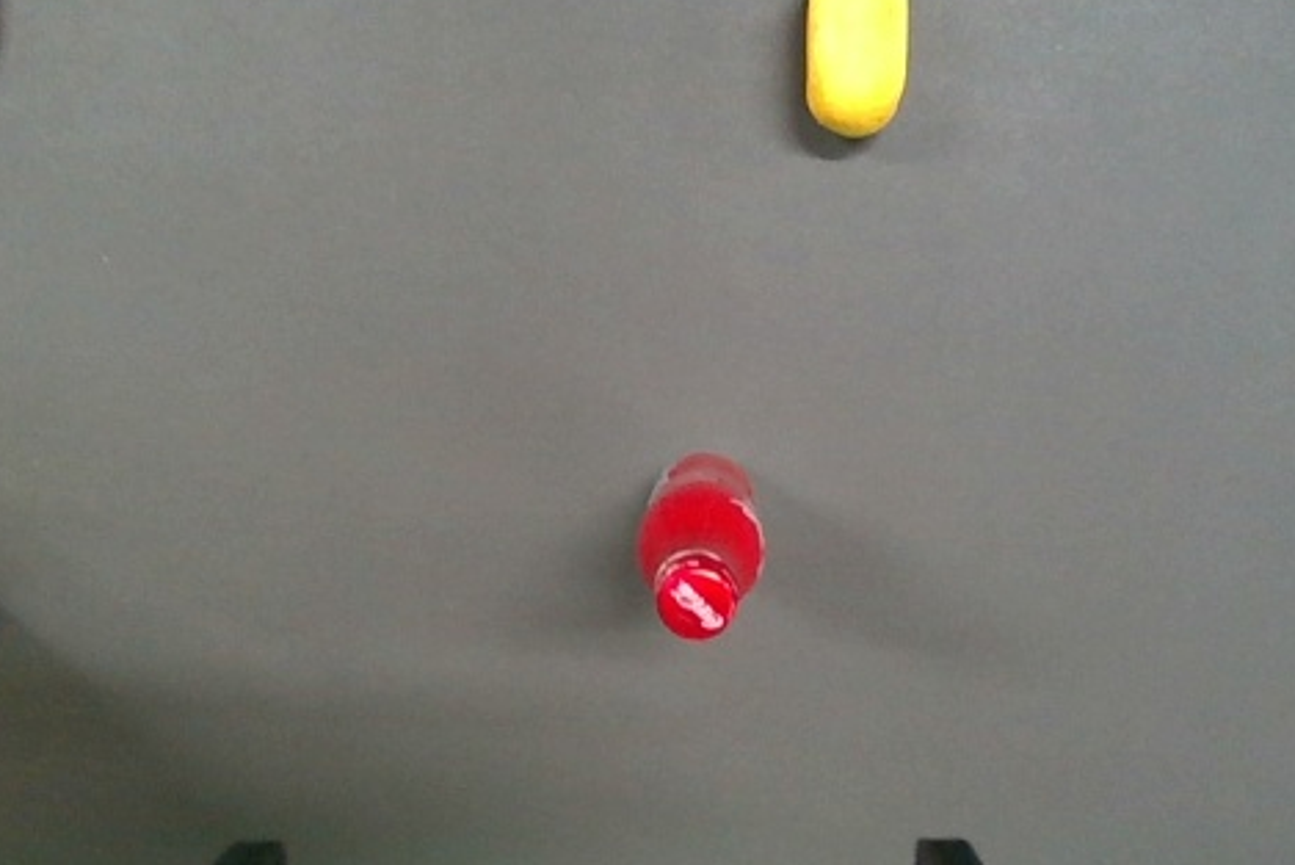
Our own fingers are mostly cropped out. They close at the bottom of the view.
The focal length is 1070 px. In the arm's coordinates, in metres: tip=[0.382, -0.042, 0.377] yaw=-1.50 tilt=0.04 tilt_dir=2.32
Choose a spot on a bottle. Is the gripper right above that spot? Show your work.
Bottle: pixel (702, 543)
Where the gripper would land: (657, 530)
Gap right in the picture ≈ 0.017 m
Gap up in the picture ≈ -0.002 m
Picture right, in the arm's axes = (cos(yaw), sin(yaw)) = (cos(-1.50), sin(-1.50)) = (0.071, -0.997)
Picture up, in the arm's axes = (-sin(yaw), cos(yaw)) = (0.997, 0.071)
Move = gap right * picture right + gap up * picture up = 0.017 * (0.071, -0.997) + (-0.002) * (0.997, 0.071) = (-0.001, -0.017) m
New position = tip + move = (0.382, -0.042) + (-0.001, -0.017) = (0.381, -0.059) m
Distance to move = sqrt((-0.001)^2 + (-0.017)^2) = 0.017 m
Lined up (within 0.02 m)? 0.017 < 0.02, so yes
